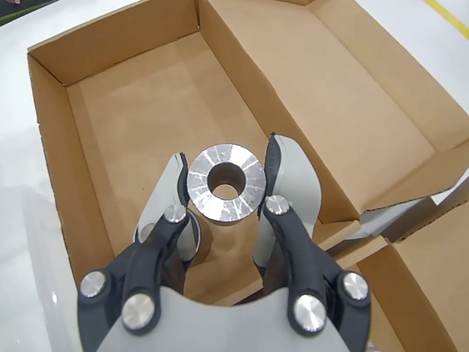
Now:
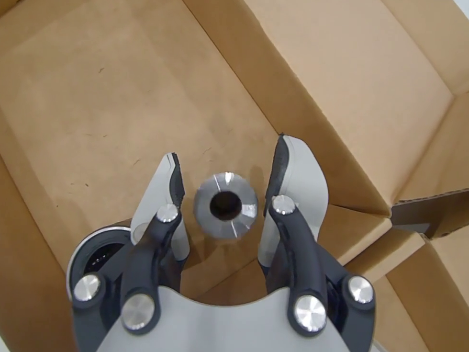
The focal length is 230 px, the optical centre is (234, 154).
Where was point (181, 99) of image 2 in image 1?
[218, 137]
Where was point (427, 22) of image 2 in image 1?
[411, 94]
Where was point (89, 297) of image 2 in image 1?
on the gripper
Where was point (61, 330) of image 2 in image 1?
hidden
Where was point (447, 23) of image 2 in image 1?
[428, 95]
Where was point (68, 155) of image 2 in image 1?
[133, 167]
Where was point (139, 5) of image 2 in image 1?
[197, 73]
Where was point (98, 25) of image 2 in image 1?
[168, 84]
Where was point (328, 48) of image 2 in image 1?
[321, 108]
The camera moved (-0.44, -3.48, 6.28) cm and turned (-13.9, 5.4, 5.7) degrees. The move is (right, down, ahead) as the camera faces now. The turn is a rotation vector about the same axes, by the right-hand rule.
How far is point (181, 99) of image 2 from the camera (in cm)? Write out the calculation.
Same point in image 1: (218, 137)
Lens distortion: small
With the camera's turn undone = (218, 137) rotated by (13.9, -5.4, -5.7) degrees = (190, 81)
Disparity in y = 81 − 99 = -18 px
Pixels from centre = 81 − 154 = -73 px
Depth = (focal length × move down − pixels from centre × move ahead) ÷ disparity = (230 × (-3.48) − (-73) × 6.28) ÷ (-18) = (-800.4 − (-458.44)) ÷ (-18) = -341.96 ÷ (-18) = 19.0 cm
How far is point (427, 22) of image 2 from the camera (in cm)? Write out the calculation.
Same point in image 1: (411, 94)
Lens distortion: too large to triangulate
Depth by eye ≈ 22.6 cm
